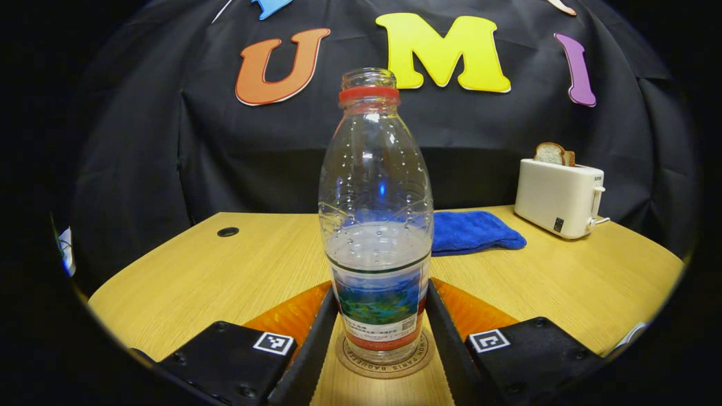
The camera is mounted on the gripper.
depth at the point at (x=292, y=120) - 18.9in
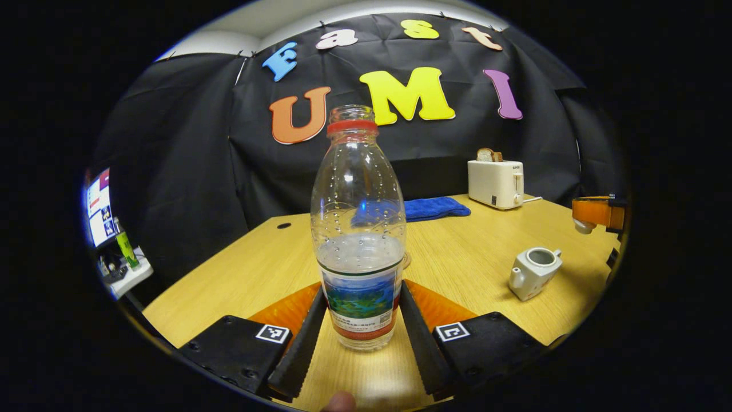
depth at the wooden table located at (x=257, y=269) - 12.0in
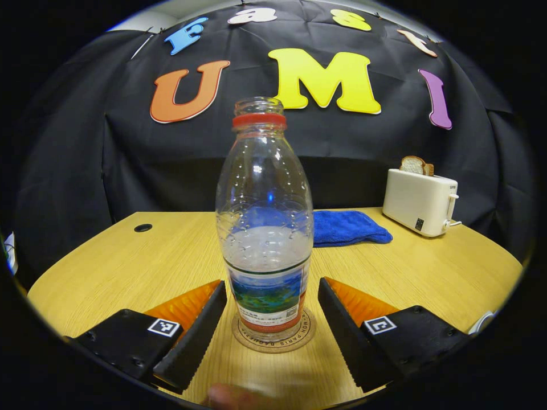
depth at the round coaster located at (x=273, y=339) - 4.6in
